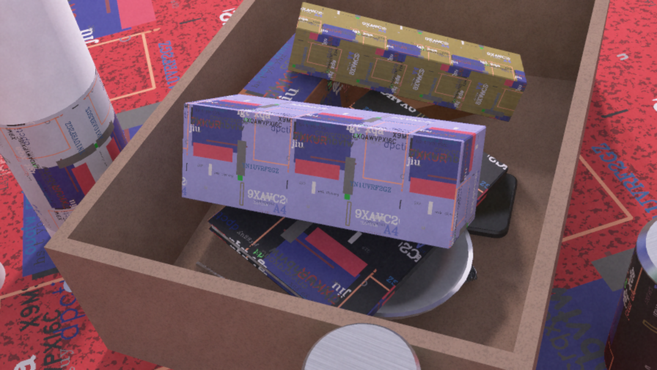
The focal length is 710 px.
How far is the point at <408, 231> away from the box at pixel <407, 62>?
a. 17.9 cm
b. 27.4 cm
a
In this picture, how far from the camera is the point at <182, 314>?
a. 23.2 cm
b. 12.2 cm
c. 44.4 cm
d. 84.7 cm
c
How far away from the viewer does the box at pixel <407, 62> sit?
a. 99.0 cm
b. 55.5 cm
b
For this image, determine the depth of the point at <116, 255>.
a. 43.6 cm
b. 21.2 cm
a
